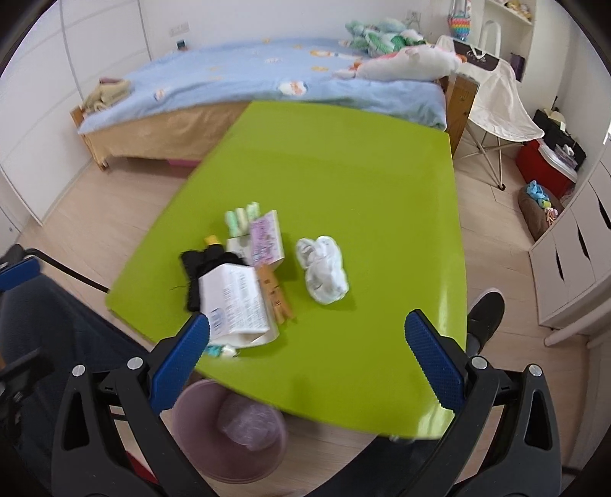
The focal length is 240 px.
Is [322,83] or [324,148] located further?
[322,83]

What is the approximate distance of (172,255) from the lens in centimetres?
27.1

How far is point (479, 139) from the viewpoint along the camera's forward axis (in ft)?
3.430

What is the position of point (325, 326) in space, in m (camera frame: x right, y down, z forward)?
(0.020, 0.077, 0.221)

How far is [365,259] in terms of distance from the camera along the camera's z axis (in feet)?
0.861

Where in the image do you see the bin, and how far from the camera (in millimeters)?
(233, 431), 412 millimeters

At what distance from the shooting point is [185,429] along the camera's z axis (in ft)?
0.975

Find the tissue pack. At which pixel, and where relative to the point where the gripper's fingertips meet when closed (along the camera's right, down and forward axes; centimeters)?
(235, 302), offset (-5.8, 0.8, 5.3)

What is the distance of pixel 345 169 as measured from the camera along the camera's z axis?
13.82 inches

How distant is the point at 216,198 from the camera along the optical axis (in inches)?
12.77

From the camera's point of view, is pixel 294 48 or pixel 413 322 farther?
pixel 294 48

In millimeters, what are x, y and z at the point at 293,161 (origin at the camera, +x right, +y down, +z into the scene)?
(-20, -140, 366)

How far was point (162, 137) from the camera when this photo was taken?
0.736 metres

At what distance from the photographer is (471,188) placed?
0.889 metres

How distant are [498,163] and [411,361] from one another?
1.402 metres

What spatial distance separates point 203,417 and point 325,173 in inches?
21.33

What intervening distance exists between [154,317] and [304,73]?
2.558 ft

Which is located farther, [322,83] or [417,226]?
[322,83]

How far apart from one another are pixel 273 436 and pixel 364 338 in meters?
0.424
